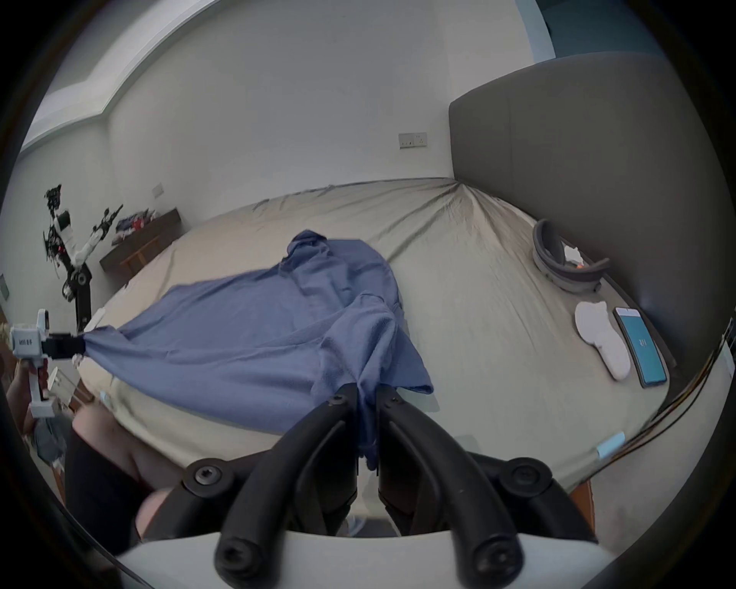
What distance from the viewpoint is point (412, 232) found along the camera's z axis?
1.711 ft

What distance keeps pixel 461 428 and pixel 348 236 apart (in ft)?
1.622

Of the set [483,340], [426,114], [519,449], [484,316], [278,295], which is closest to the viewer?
[519,449]

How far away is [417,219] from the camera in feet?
1.945

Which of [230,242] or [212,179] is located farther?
[212,179]

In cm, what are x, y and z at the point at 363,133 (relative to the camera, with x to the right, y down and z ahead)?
(-2.7, -98.3, 108.9)

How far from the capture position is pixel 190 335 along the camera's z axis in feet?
0.989

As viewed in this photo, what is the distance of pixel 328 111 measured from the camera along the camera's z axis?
998 mm

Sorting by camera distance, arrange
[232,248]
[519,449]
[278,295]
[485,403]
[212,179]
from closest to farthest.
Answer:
[519,449] < [485,403] < [278,295] < [232,248] < [212,179]

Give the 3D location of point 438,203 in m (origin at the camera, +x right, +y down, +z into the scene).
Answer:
(0.250, -0.326, 0.706)

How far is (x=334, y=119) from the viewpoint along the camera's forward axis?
1.031 meters

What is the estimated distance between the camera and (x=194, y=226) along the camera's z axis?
146.0 cm

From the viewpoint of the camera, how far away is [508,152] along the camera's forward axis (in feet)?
1.751

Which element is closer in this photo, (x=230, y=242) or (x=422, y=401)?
(x=422, y=401)

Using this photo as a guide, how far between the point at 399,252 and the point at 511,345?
28.7cm

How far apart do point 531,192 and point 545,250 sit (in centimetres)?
31.8

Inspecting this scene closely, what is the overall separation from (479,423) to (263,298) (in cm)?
36.3

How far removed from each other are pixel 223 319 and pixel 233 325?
0.040 meters

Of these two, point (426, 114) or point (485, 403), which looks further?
point (426, 114)

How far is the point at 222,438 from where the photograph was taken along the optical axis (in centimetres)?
17.4

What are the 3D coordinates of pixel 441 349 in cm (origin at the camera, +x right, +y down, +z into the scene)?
(8.7, 6.5, 24.7)

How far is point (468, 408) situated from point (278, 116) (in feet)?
5.349

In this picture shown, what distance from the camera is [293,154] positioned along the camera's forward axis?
1.170 meters
